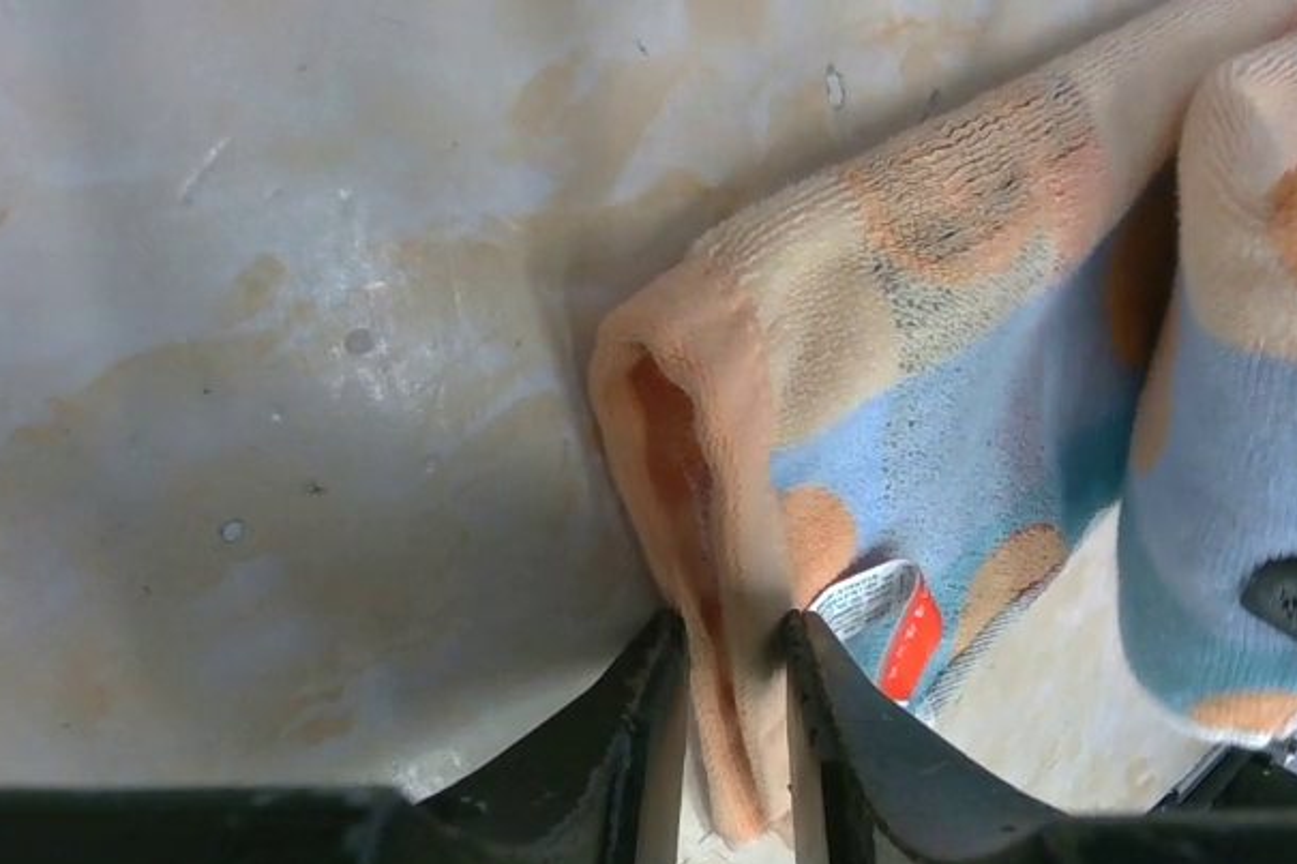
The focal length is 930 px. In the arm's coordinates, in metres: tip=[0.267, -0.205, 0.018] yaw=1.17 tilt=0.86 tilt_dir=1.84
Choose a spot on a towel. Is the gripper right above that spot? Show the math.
Towel: pixel (873, 374)
Spot straight below the gripper: (733, 634)
Gap right in the picture ~ 0.018 m
Gap up in the picture ~ 0.041 m
Picture right, in the arm's axes = (cos(yaw), sin(yaw)) = (cos(1.17), sin(1.17)) = (0.390, 0.921)
Picture up, in the arm's axes = (-sin(yaw), cos(yaw)) = (-0.921, 0.390)
Move = gap right * picture right + gap up * picture up = 0.018 * (0.390, 0.921) + 0.041 * (-0.921, 0.390) = (-0.031, 0.033) m
Goal = tip + move = (0.267, -0.205) + (-0.031, 0.033) = (0.236, -0.172) m
Length of the move = sqrt((-0.031)**2 + 0.033**2) = 0.045 m
Lined up (within 0.02 m)? 0.045 >= 0.02, so no
